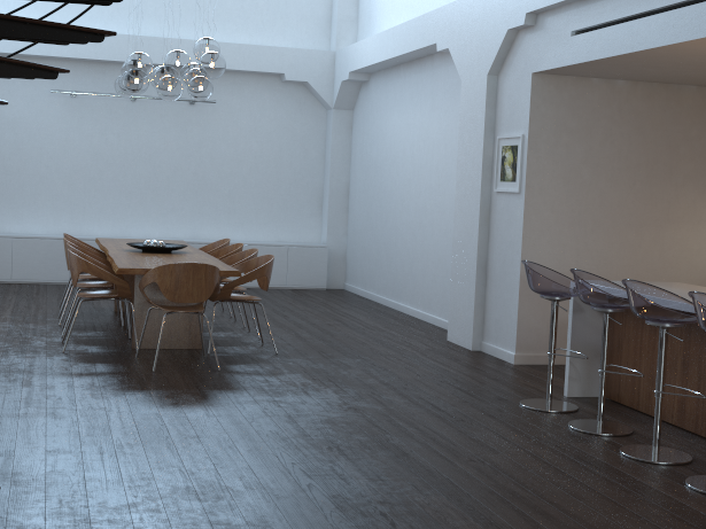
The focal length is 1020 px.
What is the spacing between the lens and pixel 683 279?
930 cm

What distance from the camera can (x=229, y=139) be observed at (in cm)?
1420

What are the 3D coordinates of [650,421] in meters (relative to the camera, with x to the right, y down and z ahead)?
(1.97, 1.04, 6.89)

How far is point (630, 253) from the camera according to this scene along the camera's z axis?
9129 mm

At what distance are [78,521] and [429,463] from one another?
201 cm

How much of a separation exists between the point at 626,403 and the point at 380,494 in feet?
9.87

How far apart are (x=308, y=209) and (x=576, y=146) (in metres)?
6.29

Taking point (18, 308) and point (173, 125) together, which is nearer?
point (18, 308)

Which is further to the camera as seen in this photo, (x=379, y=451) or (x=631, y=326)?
(x=631, y=326)

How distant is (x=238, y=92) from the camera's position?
14.2m

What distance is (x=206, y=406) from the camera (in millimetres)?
6567

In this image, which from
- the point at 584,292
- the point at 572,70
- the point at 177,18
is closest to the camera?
the point at 584,292

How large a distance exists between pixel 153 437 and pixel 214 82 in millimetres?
9097

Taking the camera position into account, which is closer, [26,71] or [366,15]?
[26,71]

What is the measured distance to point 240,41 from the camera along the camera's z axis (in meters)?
14.1

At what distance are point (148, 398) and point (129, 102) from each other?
789 cm

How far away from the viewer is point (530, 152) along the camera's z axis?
28.7ft

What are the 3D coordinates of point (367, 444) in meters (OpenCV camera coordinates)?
(0.08, 1.03, 5.84)

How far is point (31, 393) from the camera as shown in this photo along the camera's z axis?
668 cm

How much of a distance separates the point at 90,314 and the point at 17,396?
158 inches

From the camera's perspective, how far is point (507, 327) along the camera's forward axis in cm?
904

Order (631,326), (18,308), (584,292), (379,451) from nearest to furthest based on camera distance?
1. (379,451)
2. (584,292)
3. (631,326)
4. (18,308)

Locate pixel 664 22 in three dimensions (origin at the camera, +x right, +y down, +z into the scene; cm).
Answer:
(208, -162, 688)
